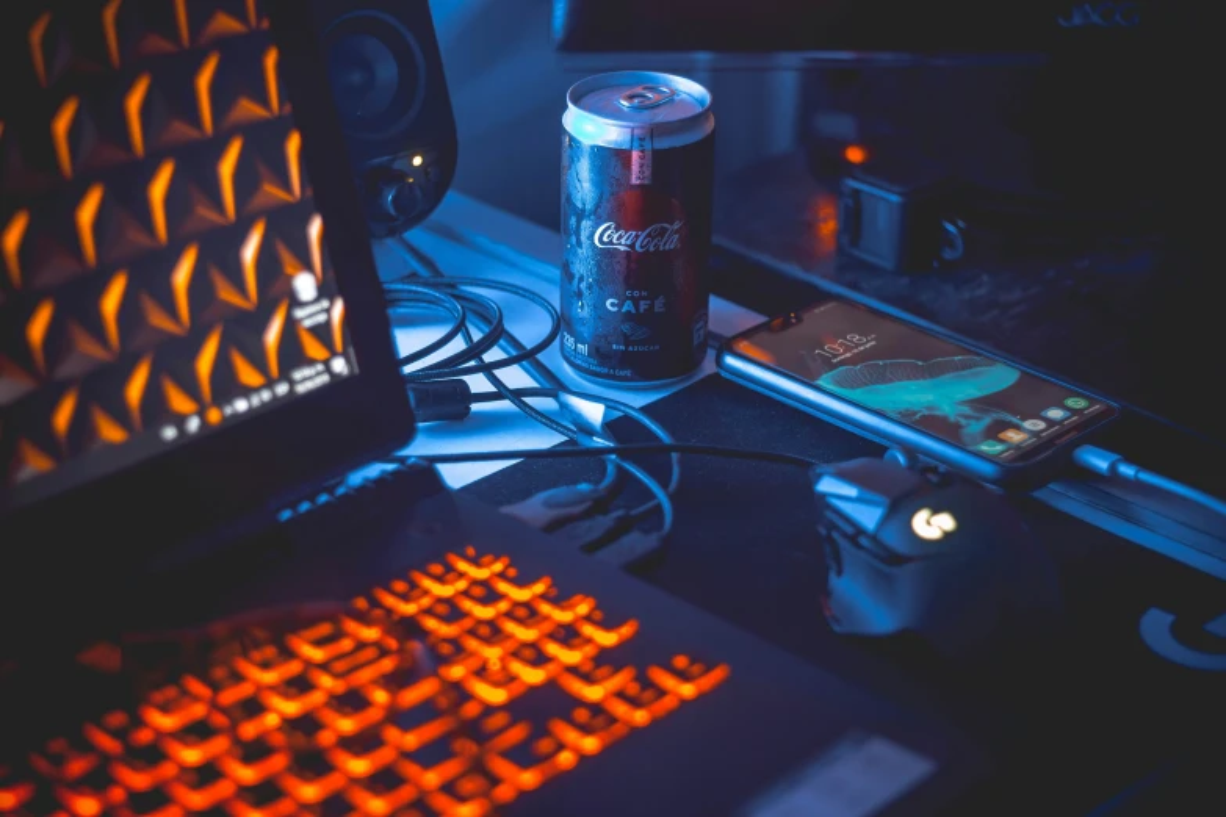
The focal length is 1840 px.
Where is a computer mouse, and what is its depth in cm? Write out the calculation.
Position in the image: (927, 556)
Opposite edges: (821, 515), (1059, 606)
Size in pixels = √((1059 − 821)² + (606 − 515)²) = 255 px
Physical size ≈ 7.9 cm
Distance from the camera = focal length × physical size / size in pixels = 1840 × 7.9 / 255 = 57.0 cm
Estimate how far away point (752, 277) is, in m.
0.832
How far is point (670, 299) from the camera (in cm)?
71.1
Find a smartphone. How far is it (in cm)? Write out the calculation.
Position in the image: (916, 390)
Opposite edges: (728, 340), (1082, 437)
Size in pixels = √((1082 − 728)² + (437 − 340)²) = 367 px
Physical size ≈ 13.9 cm
Distance from the camera = focal length × physical size / size in pixels = 1840 × 13.9 / 367 = 69.7 cm
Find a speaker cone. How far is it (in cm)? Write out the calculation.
Position in the image: (375, 74)
Opposite edges: (362, 11), (385, 135)
Size in pixels = √((385 − 362)² + (135 − 11)²) = 126 px
Physical size ≈ 5.3 cm
Distance from the camera = focal length × physical size / size in pixels = 1840 × 5.3 / 126 = 77.4 cm
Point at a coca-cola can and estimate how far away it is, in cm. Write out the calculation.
Position in the image: (636, 227)
Opposite edges: (633, 384), (639, 71)
Size in pixels = √((639 − 633)² + (384 − 71)²) = 313 px
Physical size ≈ 11.9 cm
Distance from the camera = focal length × physical size / size in pixels = 1840 × 11.9 / 313 = 70.0 cm
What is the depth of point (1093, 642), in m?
0.592
